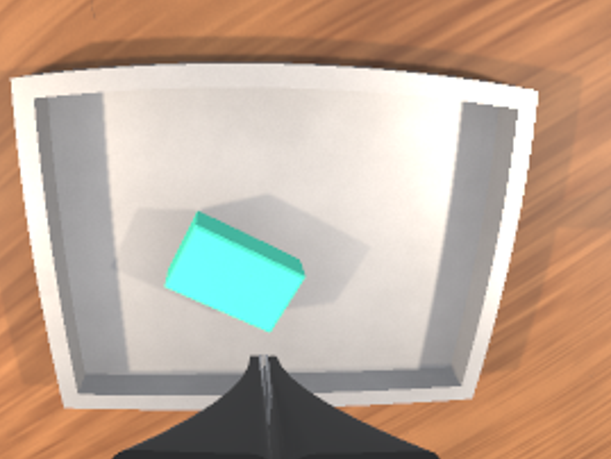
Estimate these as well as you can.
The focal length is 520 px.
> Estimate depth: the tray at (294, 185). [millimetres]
188
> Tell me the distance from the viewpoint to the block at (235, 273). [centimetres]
17.7
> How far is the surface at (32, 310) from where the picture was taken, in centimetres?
19.1
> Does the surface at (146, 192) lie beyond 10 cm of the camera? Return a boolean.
true
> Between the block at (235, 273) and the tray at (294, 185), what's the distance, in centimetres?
3.9
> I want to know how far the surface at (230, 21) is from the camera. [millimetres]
167
